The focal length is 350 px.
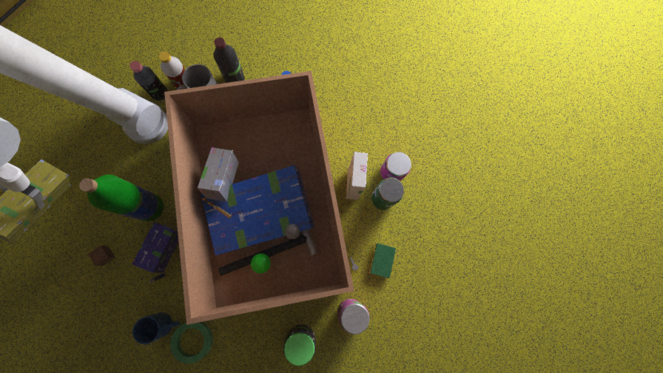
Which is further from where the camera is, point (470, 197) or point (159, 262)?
point (470, 197)

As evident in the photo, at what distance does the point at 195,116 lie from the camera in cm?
109.1

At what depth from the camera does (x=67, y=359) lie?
990 millimetres

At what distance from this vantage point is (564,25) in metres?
1.318

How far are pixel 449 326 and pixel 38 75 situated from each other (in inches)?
46.78

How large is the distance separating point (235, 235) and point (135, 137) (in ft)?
1.509

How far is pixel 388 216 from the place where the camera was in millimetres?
1125

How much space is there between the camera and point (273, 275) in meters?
1.064

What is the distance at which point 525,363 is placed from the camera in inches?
41.22

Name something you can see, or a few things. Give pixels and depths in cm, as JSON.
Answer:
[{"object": "bottle", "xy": [122, 197], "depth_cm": 86.6}, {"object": "ball", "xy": [260, 263], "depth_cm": 99.8}, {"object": "box", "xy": [218, 174], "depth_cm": 97.8}]

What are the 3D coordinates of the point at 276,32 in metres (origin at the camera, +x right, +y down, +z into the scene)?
(-0.196, -0.545, 1.252)

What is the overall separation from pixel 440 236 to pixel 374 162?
0.316 metres

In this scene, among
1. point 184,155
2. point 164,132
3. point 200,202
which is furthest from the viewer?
point 164,132

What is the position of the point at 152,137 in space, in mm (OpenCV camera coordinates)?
(-564, -155, 1109)

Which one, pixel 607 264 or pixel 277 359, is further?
pixel 607 264

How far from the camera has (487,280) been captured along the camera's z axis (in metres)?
1.096

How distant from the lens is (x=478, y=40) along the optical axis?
4.219 feet

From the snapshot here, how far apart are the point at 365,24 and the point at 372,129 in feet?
1.329
